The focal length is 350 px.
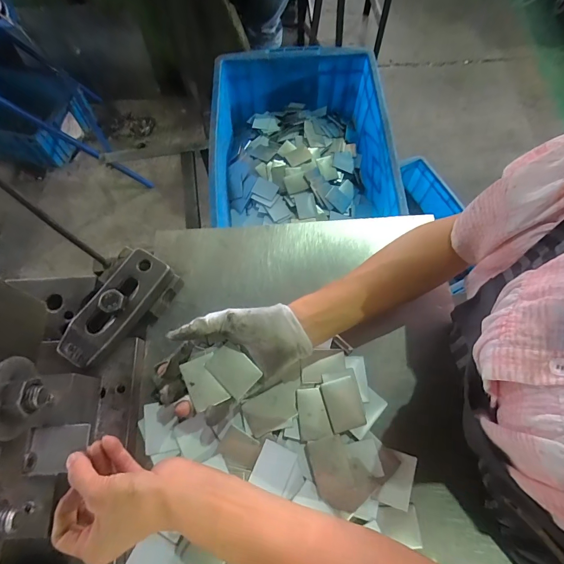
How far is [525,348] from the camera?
205mm

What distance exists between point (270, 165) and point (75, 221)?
1.020 meters

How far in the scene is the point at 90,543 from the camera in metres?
0.245

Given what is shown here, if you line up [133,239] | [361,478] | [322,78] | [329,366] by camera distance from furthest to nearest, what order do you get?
[133,239]
[322,78]
[329,366]
[361,478]

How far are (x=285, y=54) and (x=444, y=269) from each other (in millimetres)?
575

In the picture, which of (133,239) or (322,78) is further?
(133,239)

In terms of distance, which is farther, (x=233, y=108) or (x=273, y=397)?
(x=233, y=108)

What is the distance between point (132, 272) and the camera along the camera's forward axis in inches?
14.80

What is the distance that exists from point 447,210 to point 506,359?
115.8cm

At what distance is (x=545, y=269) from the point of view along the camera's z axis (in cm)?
22.4

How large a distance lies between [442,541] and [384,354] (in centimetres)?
17.2

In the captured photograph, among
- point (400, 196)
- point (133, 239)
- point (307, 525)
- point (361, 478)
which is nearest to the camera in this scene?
point (307, 525)

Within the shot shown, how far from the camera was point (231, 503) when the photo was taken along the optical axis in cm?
23.7

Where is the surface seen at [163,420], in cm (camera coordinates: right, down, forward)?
(-12.0, 14.1, 35.5)

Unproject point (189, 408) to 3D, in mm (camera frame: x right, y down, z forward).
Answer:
(-85, 117, 323)

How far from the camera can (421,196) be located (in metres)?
1.287

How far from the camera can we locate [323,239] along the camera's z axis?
0.428m

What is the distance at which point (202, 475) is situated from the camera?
25.1 centimetres

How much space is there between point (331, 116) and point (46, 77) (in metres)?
1.262

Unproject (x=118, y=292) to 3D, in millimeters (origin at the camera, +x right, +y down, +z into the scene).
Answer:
(-169, 11, 361)

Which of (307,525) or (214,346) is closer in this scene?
(307,525)

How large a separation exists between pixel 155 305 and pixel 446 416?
378 millimetres

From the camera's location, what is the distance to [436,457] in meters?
0.418
